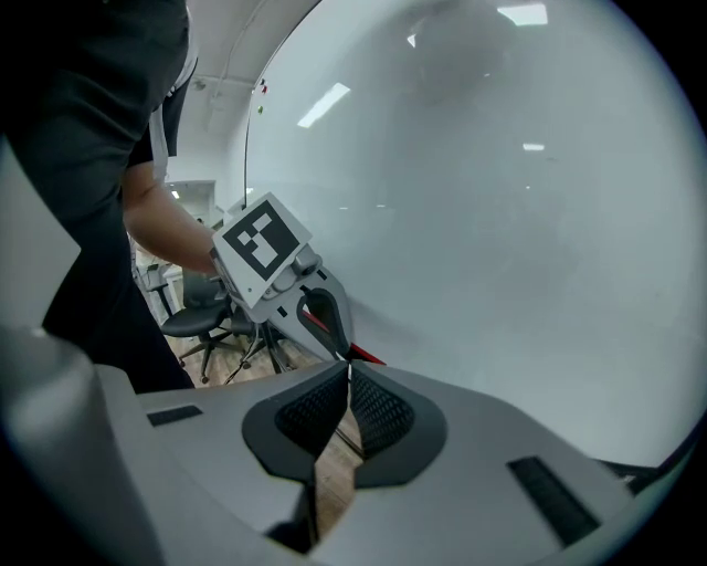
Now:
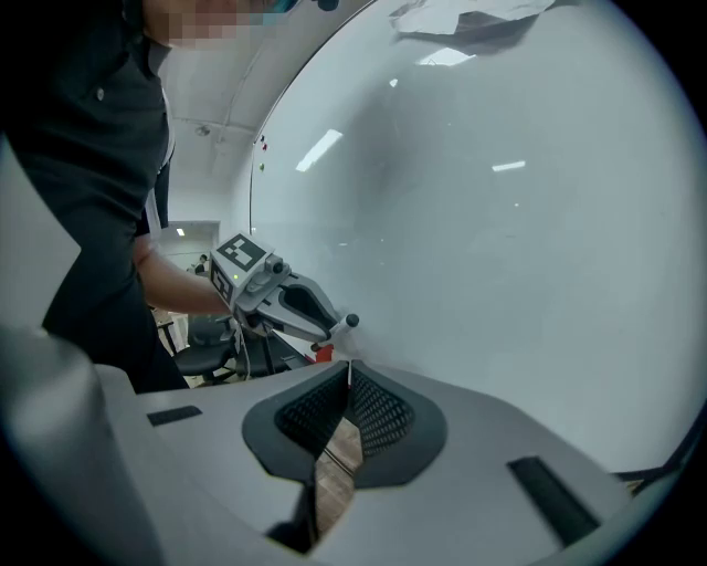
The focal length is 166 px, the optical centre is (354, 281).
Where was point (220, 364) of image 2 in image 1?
[215, 324]
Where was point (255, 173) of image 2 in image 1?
[252, 118]
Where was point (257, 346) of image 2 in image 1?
hidden
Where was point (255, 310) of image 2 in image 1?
moved
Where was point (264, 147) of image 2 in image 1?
[264, 90]
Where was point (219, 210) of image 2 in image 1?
[214, 169]
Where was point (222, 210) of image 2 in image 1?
[218, 169]
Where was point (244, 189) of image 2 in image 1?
[241, 145]
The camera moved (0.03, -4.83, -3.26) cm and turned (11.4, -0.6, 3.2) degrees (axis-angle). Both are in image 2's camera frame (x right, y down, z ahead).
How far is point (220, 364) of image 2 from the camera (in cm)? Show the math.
In image 1: (215, 324)
Lens distortion: too large to triangulate
Depth by eye: about 102.4 cm
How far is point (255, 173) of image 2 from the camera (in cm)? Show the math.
In image 1: (252, 118)
Lens distortion: too large to triangulate
Depth by eye: about 57.9 cm
